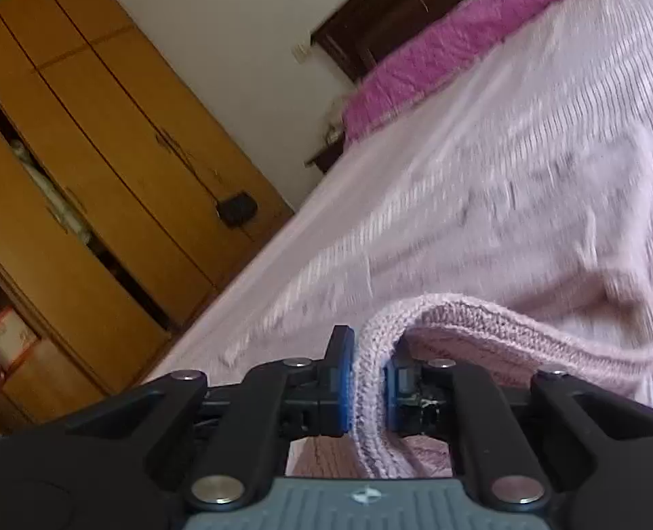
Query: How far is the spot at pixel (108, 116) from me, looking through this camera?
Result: 2.51 m
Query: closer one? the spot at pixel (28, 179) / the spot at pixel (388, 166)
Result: The spot at pixel (388, 166)
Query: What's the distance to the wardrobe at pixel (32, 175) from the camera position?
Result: 2.14 m
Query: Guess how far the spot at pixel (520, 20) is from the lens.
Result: 1.34 m
